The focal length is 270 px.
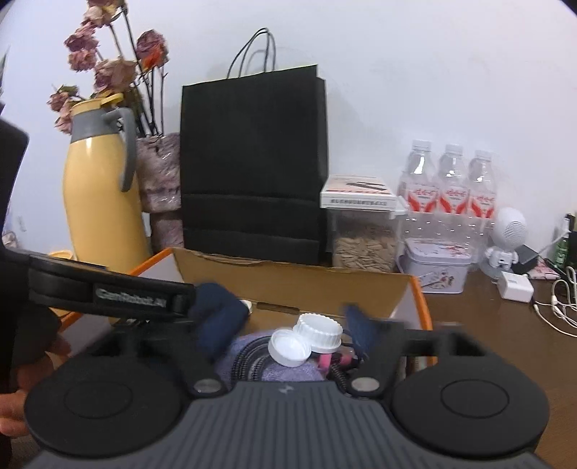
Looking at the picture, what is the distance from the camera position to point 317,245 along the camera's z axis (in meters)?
0.407

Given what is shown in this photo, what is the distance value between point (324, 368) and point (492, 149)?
0.486m

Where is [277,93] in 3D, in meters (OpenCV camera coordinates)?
(-0.016, -0.216, 0.350)

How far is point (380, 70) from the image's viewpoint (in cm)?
38.6

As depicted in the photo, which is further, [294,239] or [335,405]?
[294,239]

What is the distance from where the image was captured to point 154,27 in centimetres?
43.8

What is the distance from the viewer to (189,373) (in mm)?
60

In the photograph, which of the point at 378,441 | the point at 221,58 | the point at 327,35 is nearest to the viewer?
the point at 378,441

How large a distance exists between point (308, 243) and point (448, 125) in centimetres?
33.2

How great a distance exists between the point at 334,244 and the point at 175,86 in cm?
47.6

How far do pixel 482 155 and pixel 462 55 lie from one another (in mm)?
196

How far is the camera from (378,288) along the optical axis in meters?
0.295

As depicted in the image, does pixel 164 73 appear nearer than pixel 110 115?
No

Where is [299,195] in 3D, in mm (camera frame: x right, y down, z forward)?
(16, -67, 390)

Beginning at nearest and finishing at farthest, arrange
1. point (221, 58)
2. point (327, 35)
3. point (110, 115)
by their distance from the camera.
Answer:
point (110, 115), point (327, 35), point (221, 58)

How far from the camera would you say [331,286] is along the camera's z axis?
31.0 centimetres

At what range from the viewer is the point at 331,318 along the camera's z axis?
0.323 metres

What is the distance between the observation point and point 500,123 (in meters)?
0.349

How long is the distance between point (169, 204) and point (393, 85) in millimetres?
459

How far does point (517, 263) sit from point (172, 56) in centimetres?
84.7

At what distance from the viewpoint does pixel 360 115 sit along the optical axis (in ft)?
1.404

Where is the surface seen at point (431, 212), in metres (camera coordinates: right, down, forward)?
(0.240, -0.049, 0.405)
